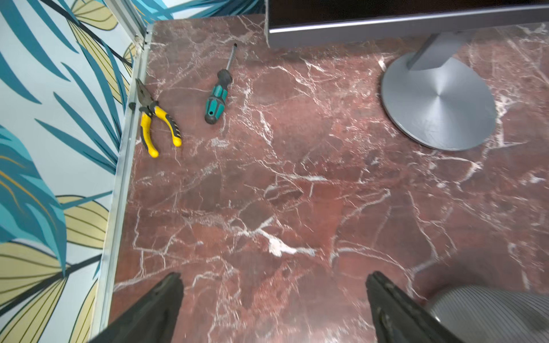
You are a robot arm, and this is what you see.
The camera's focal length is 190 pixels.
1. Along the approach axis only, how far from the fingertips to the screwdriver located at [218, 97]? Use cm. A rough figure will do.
28
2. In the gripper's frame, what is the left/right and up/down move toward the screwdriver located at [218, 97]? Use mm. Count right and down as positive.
-93, -45
